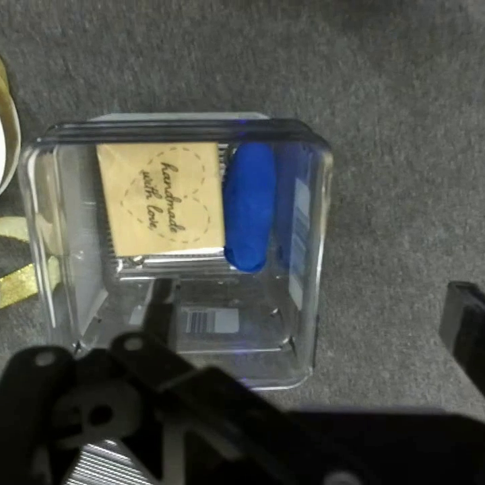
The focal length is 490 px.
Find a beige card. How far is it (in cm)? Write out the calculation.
Location: (159, 176)
Edge pixels: (107, 201), (221, 189)
Apparent size = √((221 − 107)² + (201 − 189)²) = 115 px
Physical size ≈ 4.9 cm
Depth = focal length × physical size ÷ apparent size = 490 × 4.9 ÷ 115 = 20.9 cm
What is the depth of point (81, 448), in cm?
11.3
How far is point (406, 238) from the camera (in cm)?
28.1
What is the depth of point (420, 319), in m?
0.304
